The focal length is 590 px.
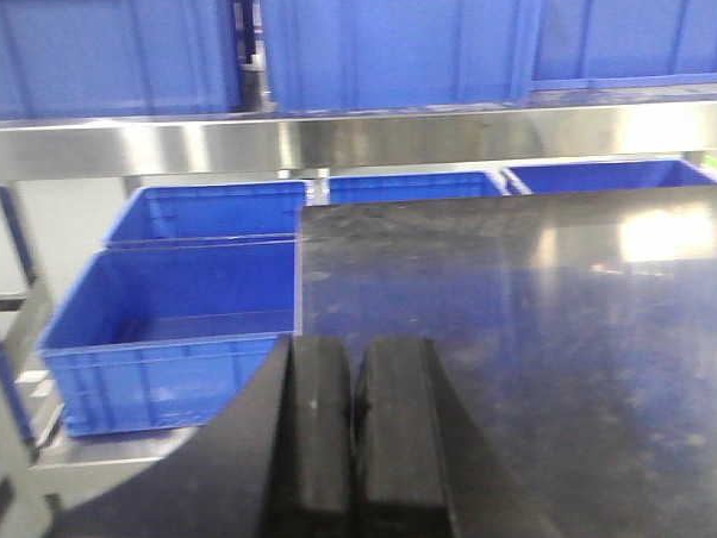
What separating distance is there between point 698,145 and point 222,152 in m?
0.55

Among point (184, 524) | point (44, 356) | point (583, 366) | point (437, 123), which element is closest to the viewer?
point (184, 524)

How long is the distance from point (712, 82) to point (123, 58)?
0.77 metres

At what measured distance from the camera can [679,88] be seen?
0.78m

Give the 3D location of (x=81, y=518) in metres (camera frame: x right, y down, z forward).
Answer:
(-0.028, 0.025, 0.060)

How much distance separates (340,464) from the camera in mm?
86

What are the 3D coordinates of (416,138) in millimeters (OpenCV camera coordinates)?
(65, -148, 668)

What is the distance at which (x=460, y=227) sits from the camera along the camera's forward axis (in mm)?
628

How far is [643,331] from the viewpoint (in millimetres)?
463

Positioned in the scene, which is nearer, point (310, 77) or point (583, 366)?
point (583, 366)

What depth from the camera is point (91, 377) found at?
896mm

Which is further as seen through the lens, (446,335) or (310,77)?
(310,77)

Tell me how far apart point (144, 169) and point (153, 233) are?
35.01 inches

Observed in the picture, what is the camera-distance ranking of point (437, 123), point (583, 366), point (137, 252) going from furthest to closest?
1. point (137, 252)
2. point (437, 123)
3. point (583, 366)

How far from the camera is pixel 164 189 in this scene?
142.4 cm

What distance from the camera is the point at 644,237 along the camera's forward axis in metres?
0.61

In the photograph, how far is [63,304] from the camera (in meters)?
0.94

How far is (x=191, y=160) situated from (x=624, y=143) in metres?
0.50

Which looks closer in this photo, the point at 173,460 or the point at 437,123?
the point at 173,460

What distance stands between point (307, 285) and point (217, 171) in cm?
21.1

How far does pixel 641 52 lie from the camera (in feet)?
2.67

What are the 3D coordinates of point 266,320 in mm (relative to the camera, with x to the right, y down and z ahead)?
(-194, 108, 1229)

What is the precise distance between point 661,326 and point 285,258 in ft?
2.77
